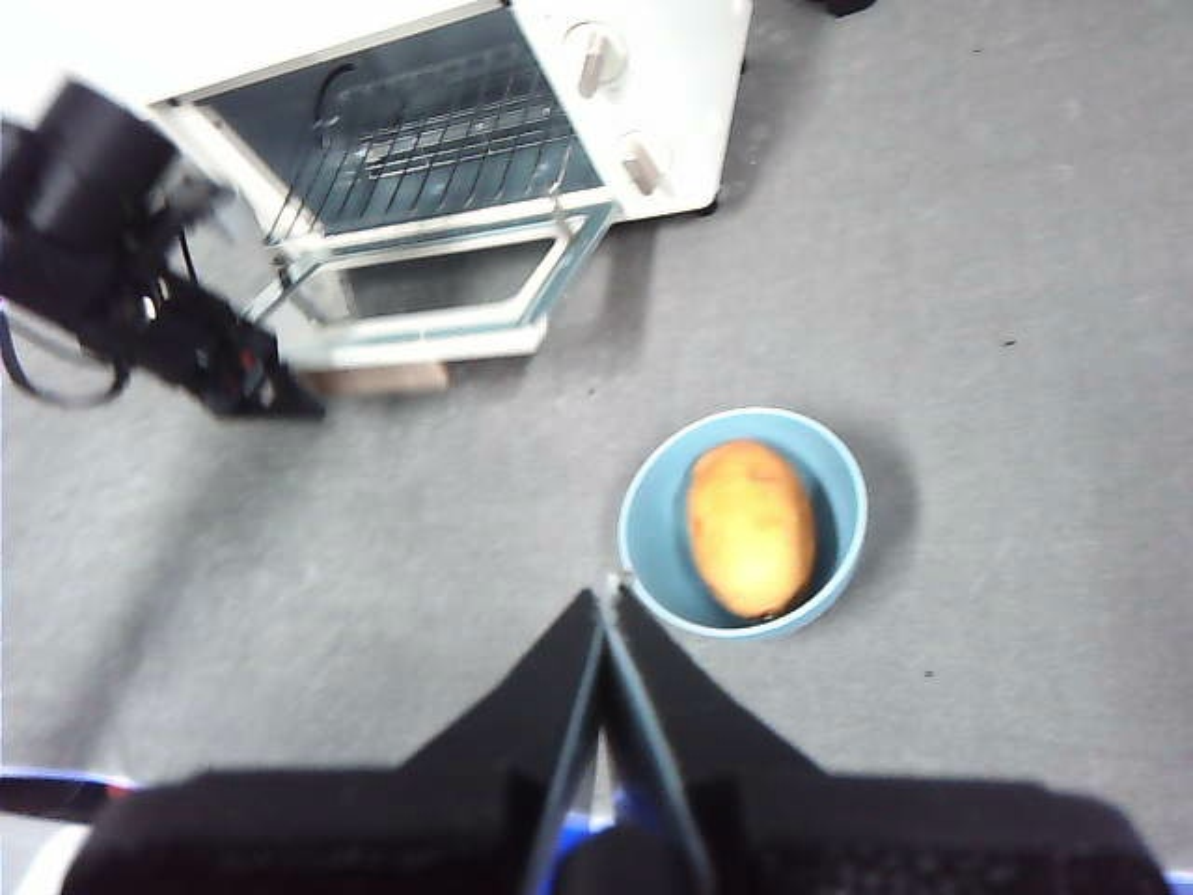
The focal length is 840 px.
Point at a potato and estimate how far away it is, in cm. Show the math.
Location: (752, 524)
Endpoints: (686, 528), (815, 528)
Span in the image = 815 - 686 = 129 px
Real span ≈ 6.1 cm
Distance from the camera = focal length · real span / span in the image = 840 · 6.1 / 129 = 39.7 cm
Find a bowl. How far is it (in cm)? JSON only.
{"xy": [653, 539], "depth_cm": 43.7}
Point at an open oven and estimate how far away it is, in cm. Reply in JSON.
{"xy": [653, 73], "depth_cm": 47.6}
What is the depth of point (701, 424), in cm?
43.6
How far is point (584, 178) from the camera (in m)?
0.583
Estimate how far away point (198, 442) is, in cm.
69.0
